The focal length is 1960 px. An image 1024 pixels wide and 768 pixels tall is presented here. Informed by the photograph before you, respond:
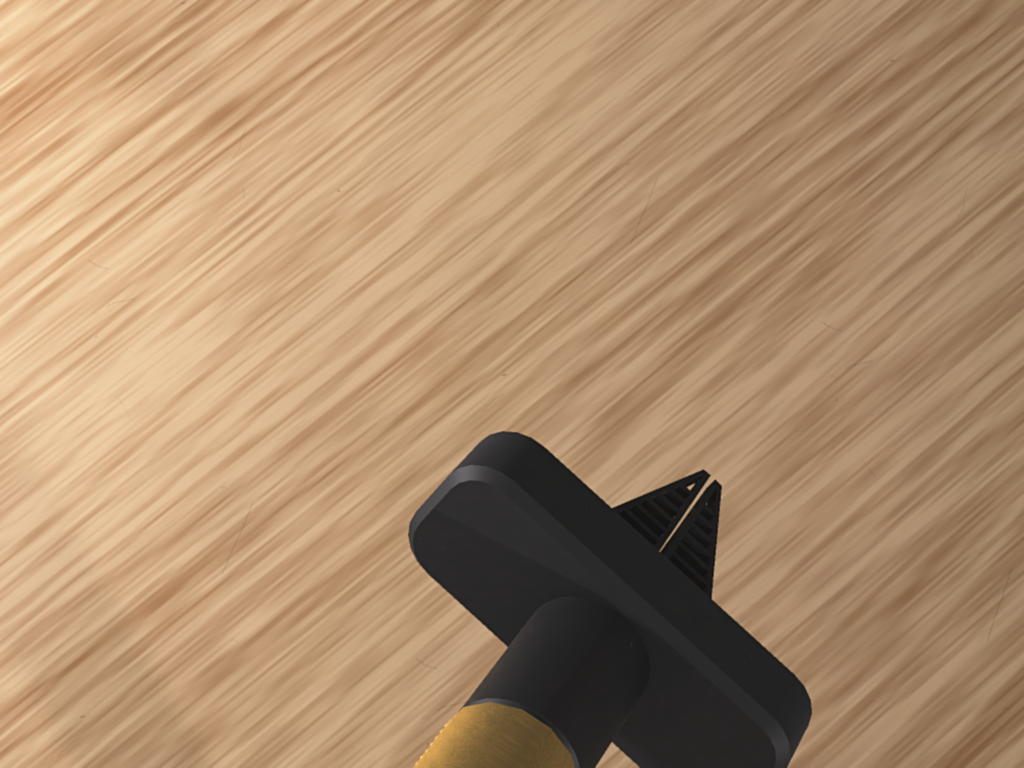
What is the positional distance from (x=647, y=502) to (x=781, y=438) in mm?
237

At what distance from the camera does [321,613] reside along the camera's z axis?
0.872 m

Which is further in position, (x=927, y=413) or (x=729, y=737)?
(x=927, y=413)

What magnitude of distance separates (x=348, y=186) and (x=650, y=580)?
1.214 ft

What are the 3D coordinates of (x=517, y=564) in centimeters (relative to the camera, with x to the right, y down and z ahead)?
(0.2, 5.6, 61.0)

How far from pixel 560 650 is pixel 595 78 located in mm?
423

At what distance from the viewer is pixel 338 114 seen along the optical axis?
93.1 cm

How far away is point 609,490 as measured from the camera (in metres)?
0.886

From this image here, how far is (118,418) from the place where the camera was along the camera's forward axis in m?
0.895

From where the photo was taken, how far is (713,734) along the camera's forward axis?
1.993ft

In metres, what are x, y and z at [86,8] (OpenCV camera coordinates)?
(-0.205, -0.181, 0.944)

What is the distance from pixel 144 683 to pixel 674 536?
0.304 meters

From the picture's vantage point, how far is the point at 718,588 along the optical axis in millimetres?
874

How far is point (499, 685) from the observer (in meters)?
0.565

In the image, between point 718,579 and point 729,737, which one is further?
point 718,579

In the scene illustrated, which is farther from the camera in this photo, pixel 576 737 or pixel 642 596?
pixel 642 596

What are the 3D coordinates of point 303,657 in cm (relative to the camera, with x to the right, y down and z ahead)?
(-9.2, 12.1, 86.8)

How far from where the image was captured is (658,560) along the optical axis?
0.615m

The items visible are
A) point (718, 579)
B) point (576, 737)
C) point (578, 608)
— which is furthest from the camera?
point (718, 579)

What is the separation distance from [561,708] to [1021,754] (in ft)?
1.213

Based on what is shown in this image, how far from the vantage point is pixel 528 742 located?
0.543m

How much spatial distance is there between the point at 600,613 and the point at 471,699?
0.173ft

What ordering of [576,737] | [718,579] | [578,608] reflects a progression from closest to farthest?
[576,737], [578,608], [718,579]
